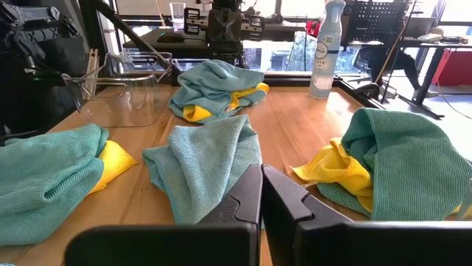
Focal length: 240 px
### A puck slides from the teal microfiber towel @ (51, 166) horizontally toward the left border of the image. Will it go over the image's central vertical line?
No.

### After a pan to centre the small yellow cloth @ (119, 161) that stops halfway, on which side of centre does the small yellow cloth @ (119, 161) remain, right or left?
Left.

